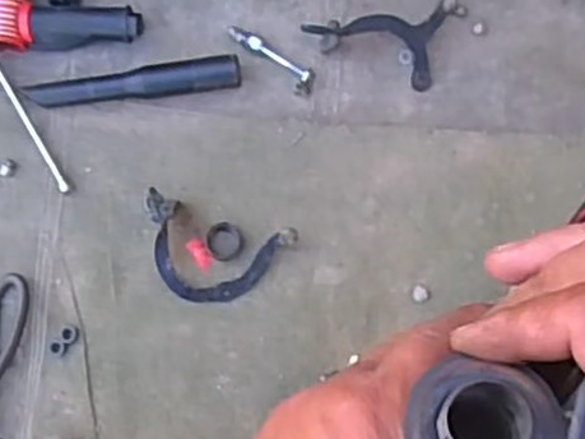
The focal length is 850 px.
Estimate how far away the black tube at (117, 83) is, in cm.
72.9
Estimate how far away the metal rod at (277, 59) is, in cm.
72.0
